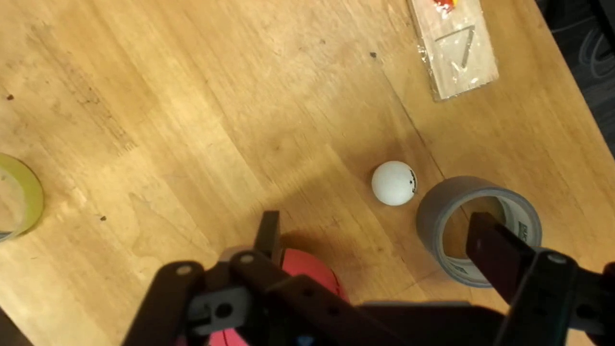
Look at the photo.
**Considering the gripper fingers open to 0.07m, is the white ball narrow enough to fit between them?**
Yes

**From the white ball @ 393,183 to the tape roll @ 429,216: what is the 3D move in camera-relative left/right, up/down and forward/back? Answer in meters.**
Right 0.03m, then down 0.03m, then forward 0.00m

